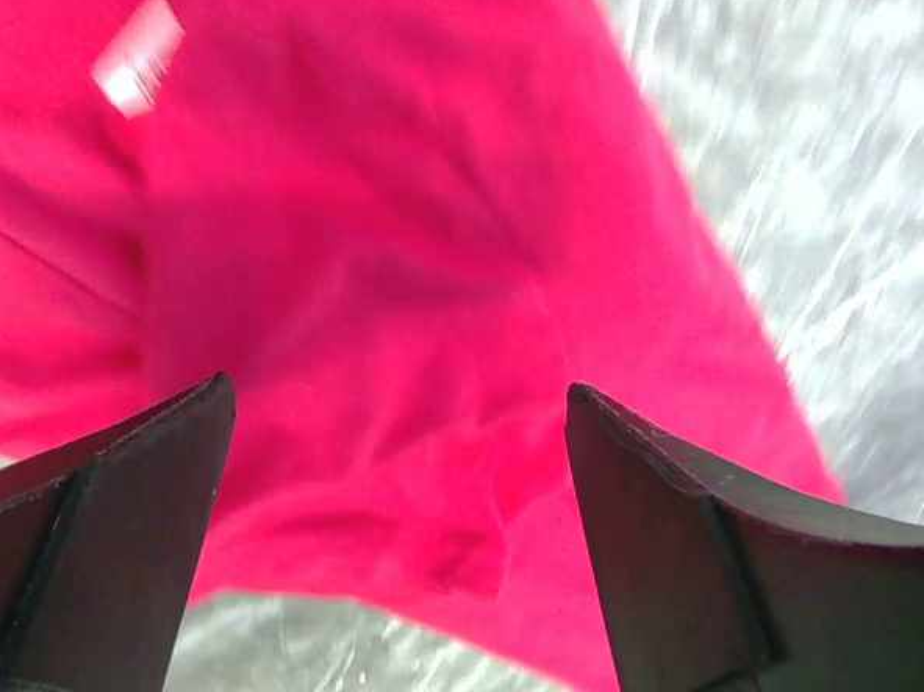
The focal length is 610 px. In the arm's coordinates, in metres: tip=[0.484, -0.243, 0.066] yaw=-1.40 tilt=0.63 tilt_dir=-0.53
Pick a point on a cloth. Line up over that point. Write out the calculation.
Cloth: pixel (393, 256)
Spot straight below the gripper: (340, 323)
Gap right in the picture: about 0.018 m
Gap up in the picture: about 0.019 m
Picture right, in the arm's axes = (cos(yaw), sin(yaw)) = (cos(-1.40), sin(-1.40)) = (0.170, -0.985)
Picture up, in the arm's axes = (-sin(yaw), cos(yaw)) = (0.985, 0.170)
Move = gap right * picture right + gap up * picture up = 0.018 * (0.170, -0.985) + 0.019 * (0.985, 0.170) = (0.022, -0.014) m
Target = tip + move = (0.484, -0.243) + (0.022, -0.014) = (0.506, -0.257) m
Length of the move = sqrt(0.022^2 + (-0.014)^2) = 0.026 m
Lined up before moving (within 0.02 m)? 0.026 >= 0.02, so no
